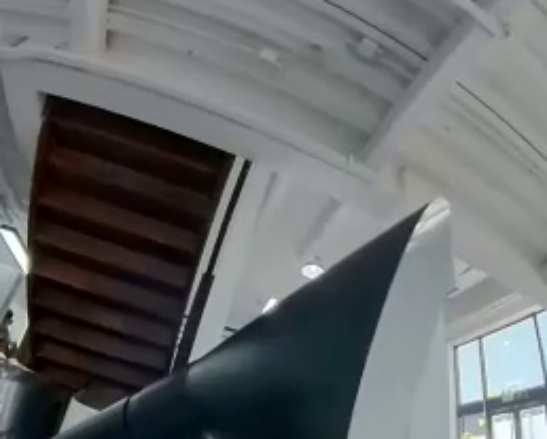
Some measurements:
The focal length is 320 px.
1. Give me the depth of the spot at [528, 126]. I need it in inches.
59.0 in or so.
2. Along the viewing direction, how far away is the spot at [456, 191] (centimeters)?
Roughly 197.0 cm.
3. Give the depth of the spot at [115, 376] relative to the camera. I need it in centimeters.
I'd say 249.5 cm.
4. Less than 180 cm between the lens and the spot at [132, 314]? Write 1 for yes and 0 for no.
0
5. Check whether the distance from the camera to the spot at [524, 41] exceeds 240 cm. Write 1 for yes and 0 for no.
0
